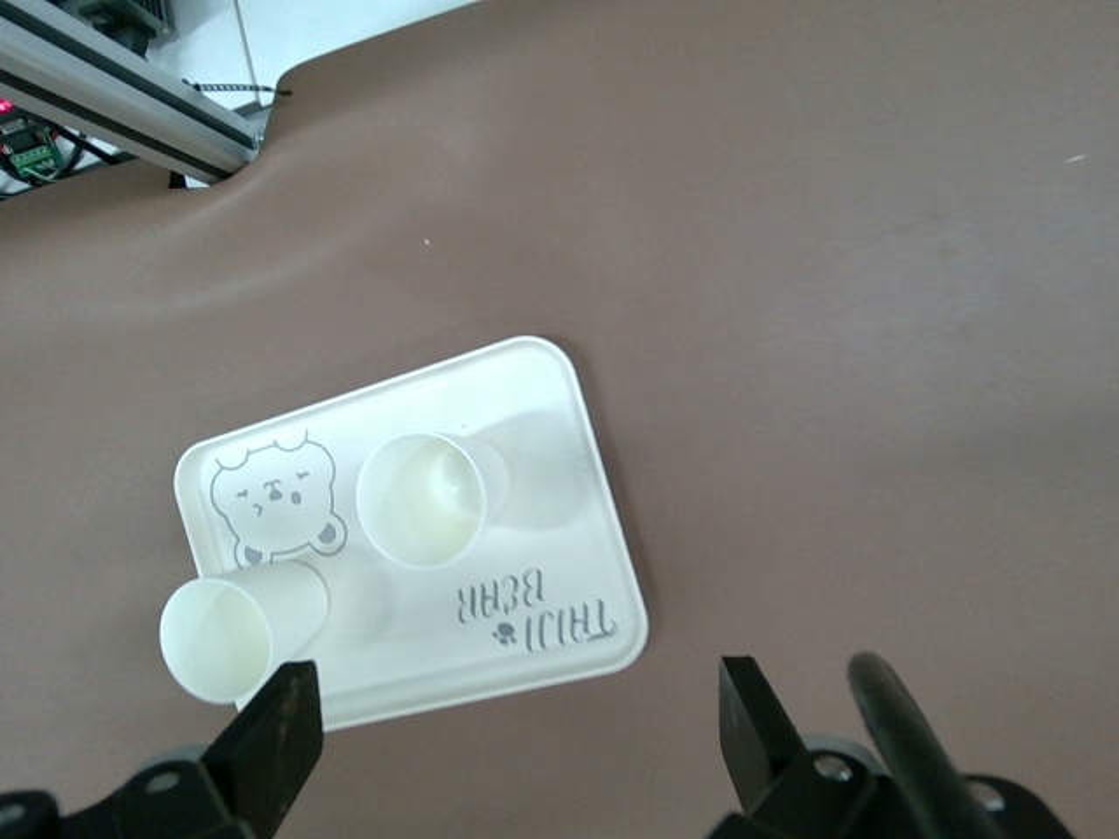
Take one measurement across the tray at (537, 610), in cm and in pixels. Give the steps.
Actual size ≈ 22.3 cm
Opposite edges: (361, 388), (454, 703)
Size in pixels = √((454 − 361)² + (703 − 388)²) = 328 px
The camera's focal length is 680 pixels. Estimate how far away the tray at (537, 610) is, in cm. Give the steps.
Depth = focal length × actual size / size in pixels = 680 × 22.3 / 328 = 46.2 cm
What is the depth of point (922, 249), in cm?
38.8
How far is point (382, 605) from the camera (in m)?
0.47
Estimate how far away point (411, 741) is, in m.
0.47
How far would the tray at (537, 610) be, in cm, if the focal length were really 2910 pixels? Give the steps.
Depth = focal length × actual size / size in pixels = 2910 × 22.3 / 328 = 197.8 cm
